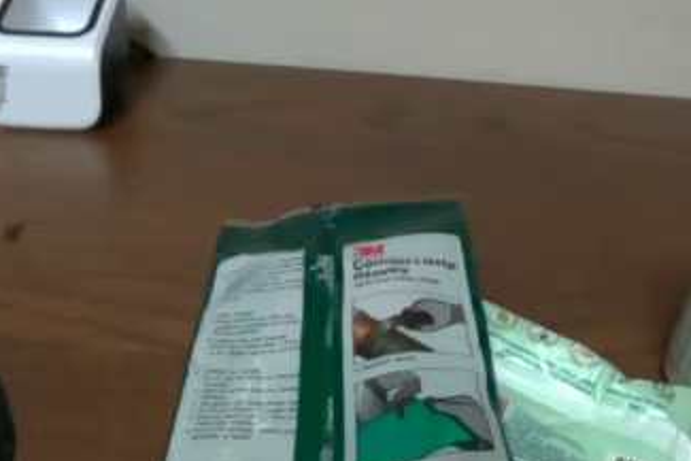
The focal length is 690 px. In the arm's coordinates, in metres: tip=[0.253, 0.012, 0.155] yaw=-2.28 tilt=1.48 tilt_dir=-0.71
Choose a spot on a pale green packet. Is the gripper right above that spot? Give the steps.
Pale green packet: at (609, 434)
Spot straight below the gripper: below the picture
Error right in the picture ≈ 0.108 m
Error up in the picture ≈ 0.119 m
Picture right, in the arm's axes = (cos(yaw), sin(yaw)) = (cos(-2.28), sin(-2.28)) = (-0.651, -0.759)
Picture up, in the arm's axes = (-sin(yaw), cos(yaw)) = (0.759, -0.651)
Move = error right × picture right + error up × picture up = 0.108 × (-0.651, -0.759) + 0.119 × (0.759, -0.651) = (0.020, -0.159) m
New position = tip + move = (0.253, 0.012) + (0.020, -0.159) = (0.273, -0.147) m
Distance to move = √(0.020² + (-0.159)²) = 0.160 m
Lined up (within 0.02 m)? 0.160 ≥ 0.02, so no
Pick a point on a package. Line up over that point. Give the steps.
Package: at (336, 379)
Spot straight below the gripper: below the picture
Error right in the picture ≈ 0.001 m
Error up in the picture ≈ 0.140 m
Picture right, in the arm's axes = (cos(yaw), sin(yaw)) = (cos(-2.28), sin(-2.28)) = (-0.651, -0.759)
Picture up, in the arm's axes = (-sin(yaw), cos(yaw)) = (0.759, -0.651)
Move = error right × picture right + error up × picture up = 0.001 × (-0.651, -0.759) + 0.140 × (0.759, -0.651) = (0.106, -0.092) m
New position = tip + move = (0.253, 0.012) + (0.106, -0.092) = (0.359, -0.080) m
Distance to move = √(0.106² + (-0.092)²) = 0.140 m
Lined up before moving (within 0.02 m)? 0.140 ≥ 0.02, so no
